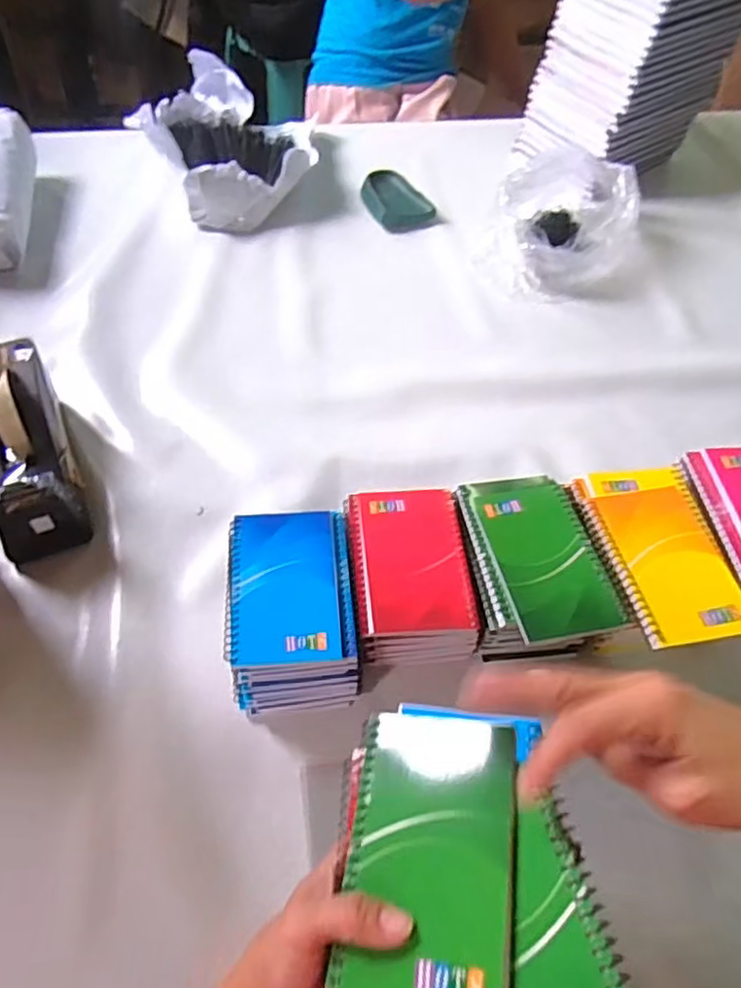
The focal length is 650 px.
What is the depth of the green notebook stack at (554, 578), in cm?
54.9
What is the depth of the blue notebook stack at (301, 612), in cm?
53.4
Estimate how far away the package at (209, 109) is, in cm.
93.4
